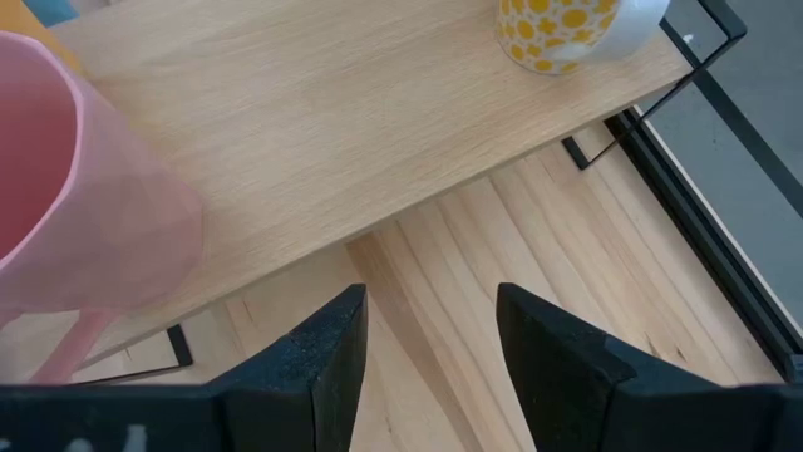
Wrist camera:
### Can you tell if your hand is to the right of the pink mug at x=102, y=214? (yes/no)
yes

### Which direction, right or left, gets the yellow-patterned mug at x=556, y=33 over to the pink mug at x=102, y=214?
left

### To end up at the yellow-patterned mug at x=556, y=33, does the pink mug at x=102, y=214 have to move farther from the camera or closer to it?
farther

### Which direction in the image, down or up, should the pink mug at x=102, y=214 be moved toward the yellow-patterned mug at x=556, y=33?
up

